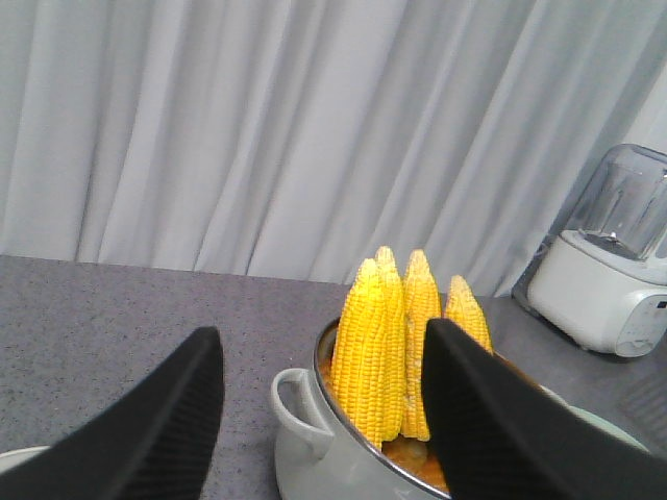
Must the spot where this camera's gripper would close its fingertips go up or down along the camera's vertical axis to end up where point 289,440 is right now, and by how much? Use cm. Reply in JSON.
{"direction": "down", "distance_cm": 14.2}

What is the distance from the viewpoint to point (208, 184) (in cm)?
73.4

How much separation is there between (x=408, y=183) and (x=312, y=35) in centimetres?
28.2

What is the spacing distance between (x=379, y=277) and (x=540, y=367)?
510 millimetres

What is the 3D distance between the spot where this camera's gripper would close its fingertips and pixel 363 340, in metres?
0.324

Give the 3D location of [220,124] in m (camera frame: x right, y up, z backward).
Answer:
(-0.135, 0.143, -0.699)

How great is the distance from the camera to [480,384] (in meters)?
0.087

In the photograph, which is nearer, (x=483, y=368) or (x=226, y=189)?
(x=483, y=368)

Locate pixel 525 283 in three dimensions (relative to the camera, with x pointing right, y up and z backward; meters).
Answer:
(0.412, -0.108, -1.033)

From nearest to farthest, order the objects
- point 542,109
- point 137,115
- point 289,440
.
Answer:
point 289,440 < point 137,115 < point 542,109

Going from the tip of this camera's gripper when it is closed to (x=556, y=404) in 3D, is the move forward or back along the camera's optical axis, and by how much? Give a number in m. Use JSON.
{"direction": "back", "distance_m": 0.039}

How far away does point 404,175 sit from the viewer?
2.690 feet

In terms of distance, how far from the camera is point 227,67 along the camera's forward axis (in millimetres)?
673

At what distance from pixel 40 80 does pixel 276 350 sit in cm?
41.9

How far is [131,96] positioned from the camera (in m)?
0.641

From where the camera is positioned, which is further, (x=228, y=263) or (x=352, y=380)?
(x=228, y=263)

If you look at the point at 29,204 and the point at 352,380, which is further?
the point at 29,204

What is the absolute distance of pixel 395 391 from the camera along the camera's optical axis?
1.548ft

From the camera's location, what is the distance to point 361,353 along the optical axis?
43.3 centimetres

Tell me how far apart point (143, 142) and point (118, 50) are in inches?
4.38

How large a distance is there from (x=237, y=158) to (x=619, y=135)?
2.432 ft

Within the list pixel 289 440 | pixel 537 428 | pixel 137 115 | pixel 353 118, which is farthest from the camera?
pixel 353 118

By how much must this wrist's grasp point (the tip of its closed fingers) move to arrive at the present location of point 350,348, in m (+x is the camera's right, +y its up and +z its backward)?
(0.026, -0.071, -0.315)

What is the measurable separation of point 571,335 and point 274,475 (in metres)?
0.690

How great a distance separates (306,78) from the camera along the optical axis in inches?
28.31

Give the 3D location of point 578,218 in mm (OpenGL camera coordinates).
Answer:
(492, 22, -982)

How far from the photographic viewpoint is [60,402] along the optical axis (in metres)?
0.483
